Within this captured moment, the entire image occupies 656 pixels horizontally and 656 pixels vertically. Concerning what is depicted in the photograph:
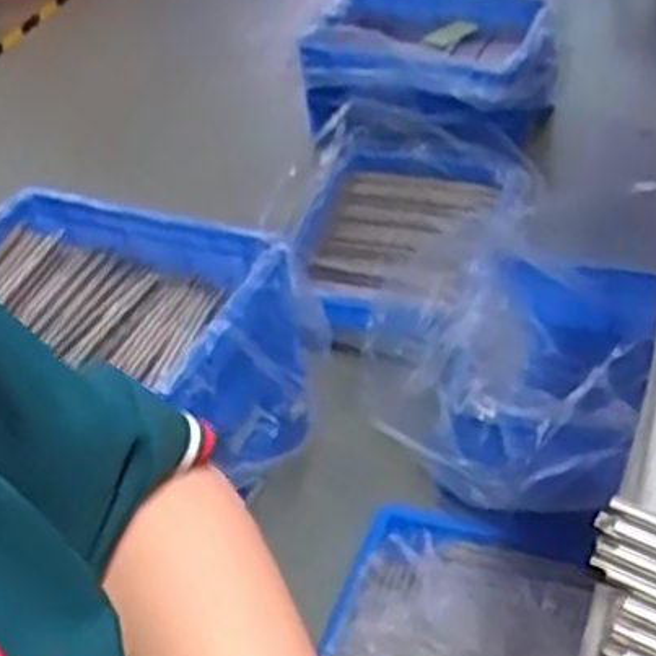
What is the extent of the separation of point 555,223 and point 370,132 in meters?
0.47

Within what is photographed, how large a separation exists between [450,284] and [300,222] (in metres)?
0.34

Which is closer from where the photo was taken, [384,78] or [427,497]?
[427,497]

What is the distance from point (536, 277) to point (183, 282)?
0.43m

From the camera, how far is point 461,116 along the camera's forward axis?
1687mm

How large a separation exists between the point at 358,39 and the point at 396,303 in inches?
20.74

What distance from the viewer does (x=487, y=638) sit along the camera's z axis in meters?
1.04

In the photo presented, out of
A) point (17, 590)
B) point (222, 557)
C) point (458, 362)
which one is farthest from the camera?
point (458, 362)

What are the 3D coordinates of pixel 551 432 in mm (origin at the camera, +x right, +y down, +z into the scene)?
(238, 111, 1135)

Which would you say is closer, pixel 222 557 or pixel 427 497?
pixel 222 557

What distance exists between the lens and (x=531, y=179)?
1601 millimetres

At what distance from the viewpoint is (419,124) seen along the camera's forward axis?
173.2 cm

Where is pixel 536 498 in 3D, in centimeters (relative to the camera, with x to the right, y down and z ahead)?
(22.3, 18.3, 113.3)

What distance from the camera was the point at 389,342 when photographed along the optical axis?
141.5 centimetres

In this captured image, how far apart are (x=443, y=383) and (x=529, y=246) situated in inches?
9.51

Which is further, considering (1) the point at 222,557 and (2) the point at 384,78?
(2) the point at 384,78

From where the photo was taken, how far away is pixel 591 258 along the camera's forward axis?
1.30m

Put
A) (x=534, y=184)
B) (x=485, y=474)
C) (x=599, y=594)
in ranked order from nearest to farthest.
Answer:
(x=599, y=594) < (x=485, y=474) < (x=534, y=184)

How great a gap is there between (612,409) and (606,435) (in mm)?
58

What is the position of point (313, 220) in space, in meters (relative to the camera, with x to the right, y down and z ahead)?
(-0.023, -0.168, 1.697)

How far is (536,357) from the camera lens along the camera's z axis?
4.396ft

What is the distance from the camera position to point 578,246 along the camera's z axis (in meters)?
1.32

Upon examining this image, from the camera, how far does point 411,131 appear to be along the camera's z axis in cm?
173.7
